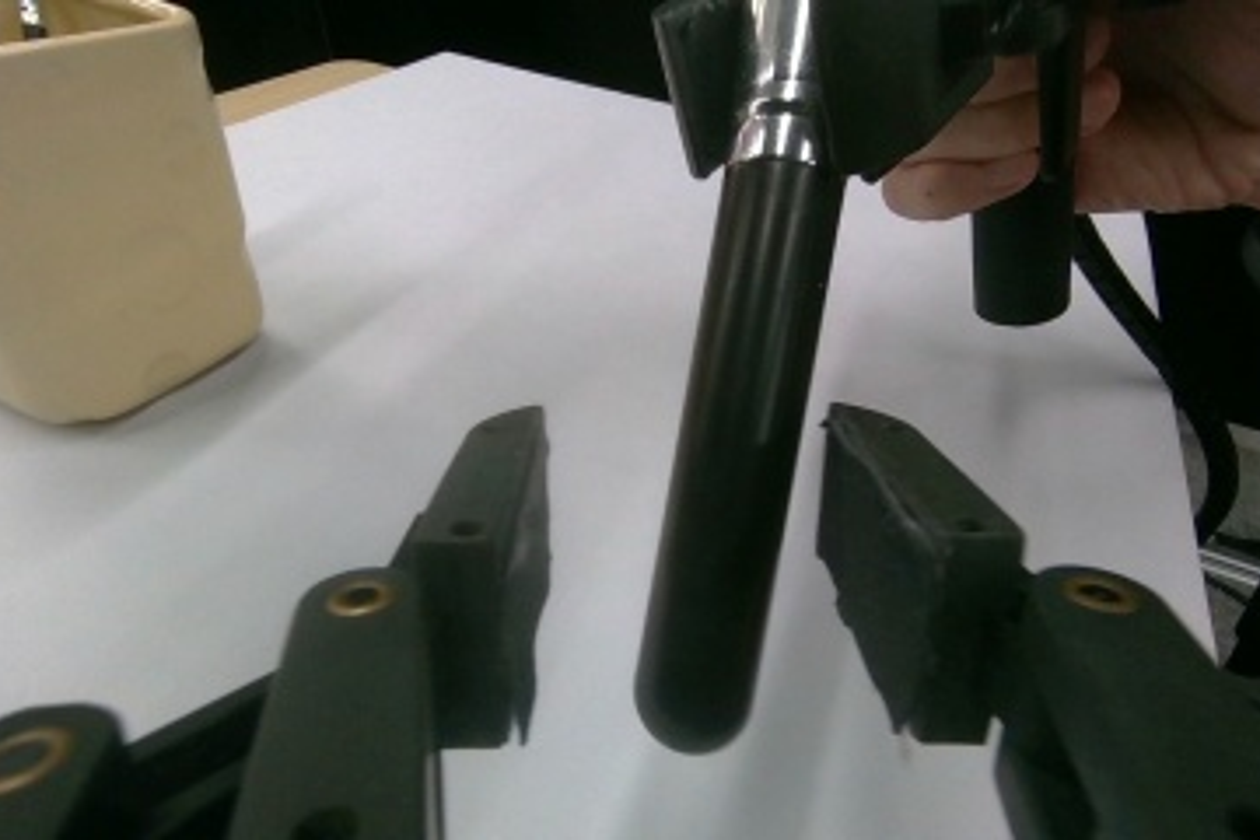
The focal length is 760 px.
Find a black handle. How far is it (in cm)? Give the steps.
Location: (778, 194)
Opposite edges: (683, 750), (788, 161)
Size in the image = √((788 − 683)² + (750 − 161)²) = 598 px
True size ≈ 7.8 cm
Depth = focal length × true size ÷ size in the image = 760 × 7.8 ÷ 598 = 9.9 cm
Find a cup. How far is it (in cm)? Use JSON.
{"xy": [64, 267], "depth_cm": 19.9}
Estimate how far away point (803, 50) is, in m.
0.094
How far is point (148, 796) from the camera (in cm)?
6.0
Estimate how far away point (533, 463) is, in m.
0.090
